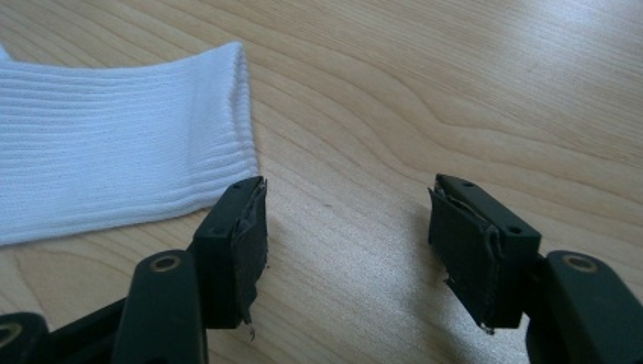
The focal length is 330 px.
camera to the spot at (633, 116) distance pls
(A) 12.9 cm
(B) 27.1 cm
A
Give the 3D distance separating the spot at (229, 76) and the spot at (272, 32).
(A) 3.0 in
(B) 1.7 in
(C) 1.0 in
B
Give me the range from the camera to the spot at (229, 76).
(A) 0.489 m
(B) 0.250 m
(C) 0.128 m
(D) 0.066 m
C
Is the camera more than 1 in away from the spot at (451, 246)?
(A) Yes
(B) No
A
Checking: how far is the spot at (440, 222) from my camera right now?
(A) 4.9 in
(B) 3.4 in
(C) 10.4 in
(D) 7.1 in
B
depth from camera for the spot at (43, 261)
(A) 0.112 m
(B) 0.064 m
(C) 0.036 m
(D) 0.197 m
A
